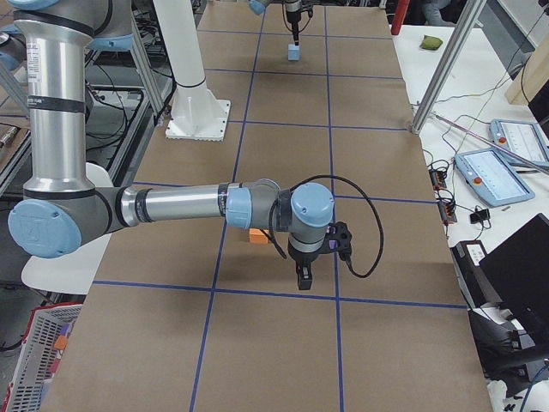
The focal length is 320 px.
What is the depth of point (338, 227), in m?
0.694
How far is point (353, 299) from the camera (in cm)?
100.3
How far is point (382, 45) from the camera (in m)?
1.868
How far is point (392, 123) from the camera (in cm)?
147.8
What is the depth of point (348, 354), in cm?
91.4
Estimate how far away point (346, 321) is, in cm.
96.1
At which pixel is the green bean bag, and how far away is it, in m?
(430, 42), 2.016 m
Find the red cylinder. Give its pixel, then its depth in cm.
(400, 13), 202.8 cm
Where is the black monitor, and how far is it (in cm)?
(509, 337), 98.5 cm
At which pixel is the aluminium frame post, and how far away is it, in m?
(469, 14), 1.014 m
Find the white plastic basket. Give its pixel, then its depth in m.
(38, 353), 1.565 m
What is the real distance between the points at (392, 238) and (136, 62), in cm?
117.4
